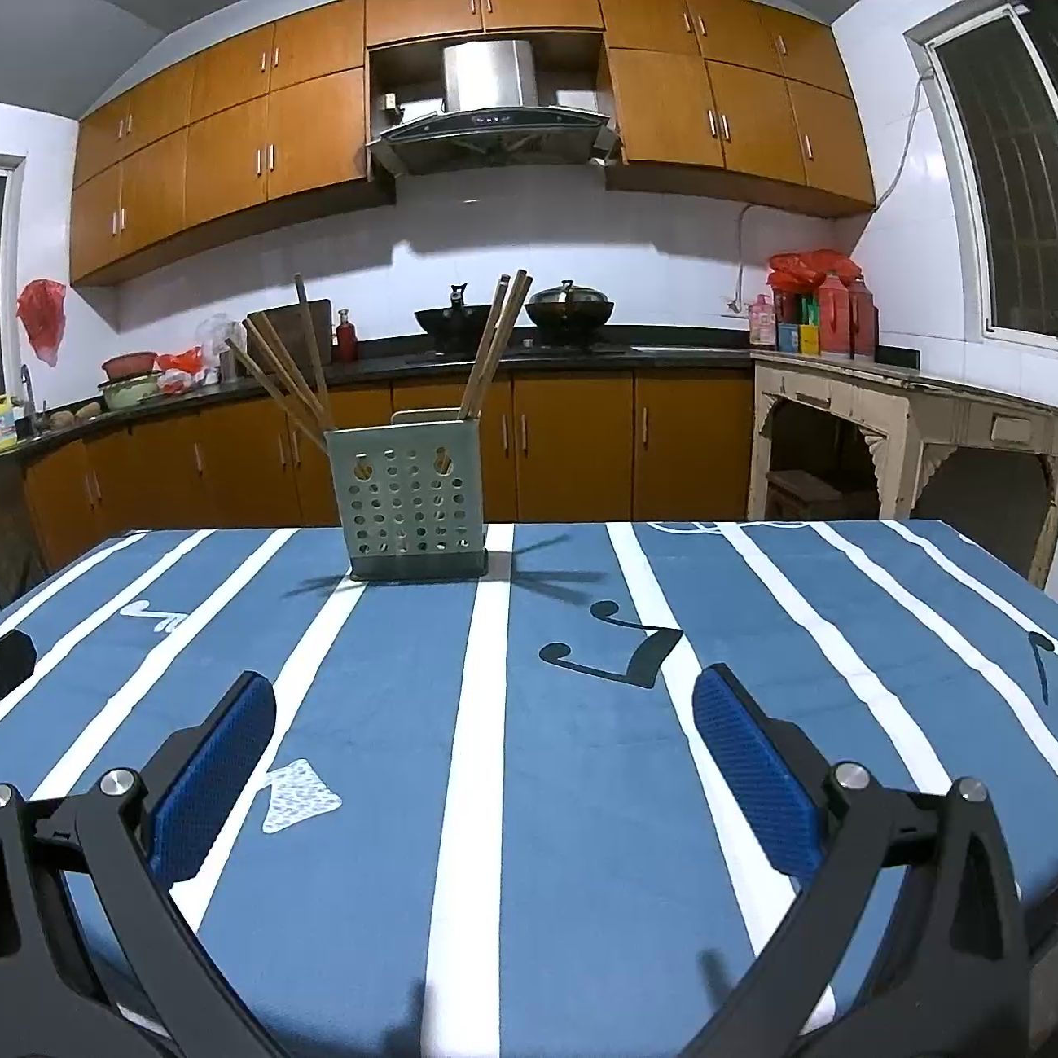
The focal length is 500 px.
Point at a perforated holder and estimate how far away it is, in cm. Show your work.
Location: (406, 482)
Endpoints: (337, 500), (481, 491)
Size in pixels = sqrt((481 - 337)**2 + (500 - 491)**2) = 144 px
Real size ~ 12.9 cm
Distance = focal length * real size / size in pixels = 500 * 12.9 / 144 = 44.8 cm
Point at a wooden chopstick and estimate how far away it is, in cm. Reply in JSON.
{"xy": [488, 335], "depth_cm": 37.9}
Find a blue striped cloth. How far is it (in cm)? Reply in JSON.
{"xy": [475, 846], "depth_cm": 20.1}
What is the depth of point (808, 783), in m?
0.063
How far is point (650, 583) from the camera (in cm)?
43.0
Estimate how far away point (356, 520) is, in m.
0.447
